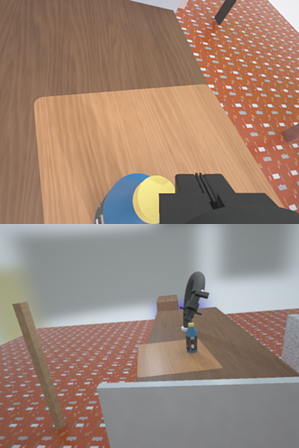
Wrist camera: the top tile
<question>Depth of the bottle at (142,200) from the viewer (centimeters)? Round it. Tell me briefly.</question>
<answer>The depth of the bottle at (142,200) is 13 cm.</answer>
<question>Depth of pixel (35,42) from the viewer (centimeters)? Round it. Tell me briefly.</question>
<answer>The depth of pixel (35,42) is 38 cm.</answer>
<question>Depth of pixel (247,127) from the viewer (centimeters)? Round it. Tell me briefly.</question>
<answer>The depth of pixel (247,127) is 186 cm.</answer>
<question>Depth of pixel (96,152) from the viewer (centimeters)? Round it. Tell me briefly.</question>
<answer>The depth of pixel (96,152) is 29 cm.</answer>
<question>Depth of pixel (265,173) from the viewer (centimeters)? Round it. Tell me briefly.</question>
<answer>The depth of pixel (265,173) is 162 cm.</answer>
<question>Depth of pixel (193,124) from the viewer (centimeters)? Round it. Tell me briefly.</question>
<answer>The depth of pixel (193,124) is 39 cm.</answer>
